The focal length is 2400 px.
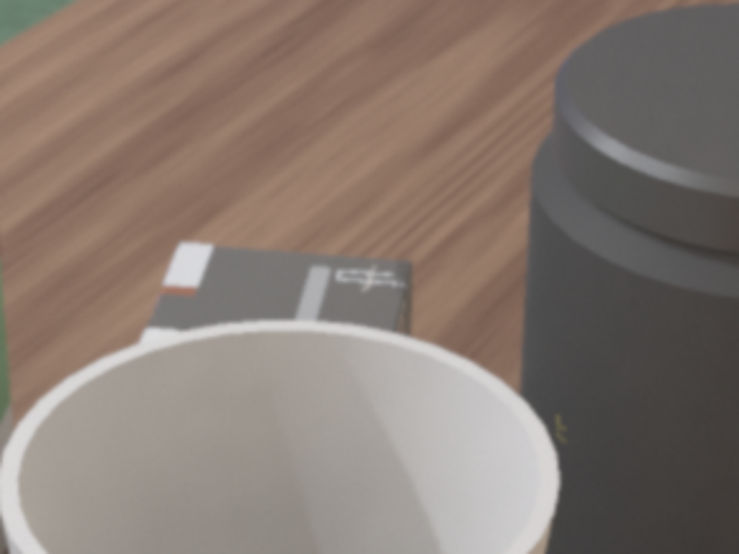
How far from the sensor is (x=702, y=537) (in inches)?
17.50

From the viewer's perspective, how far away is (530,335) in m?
0.462

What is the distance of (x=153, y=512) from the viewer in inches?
17.16

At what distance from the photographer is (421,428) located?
430mm

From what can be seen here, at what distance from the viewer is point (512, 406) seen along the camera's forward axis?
0.411 metres

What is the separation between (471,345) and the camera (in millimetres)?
632

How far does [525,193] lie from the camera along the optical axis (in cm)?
70.4

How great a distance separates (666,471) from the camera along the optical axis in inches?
17.33

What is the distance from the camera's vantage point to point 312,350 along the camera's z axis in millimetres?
432
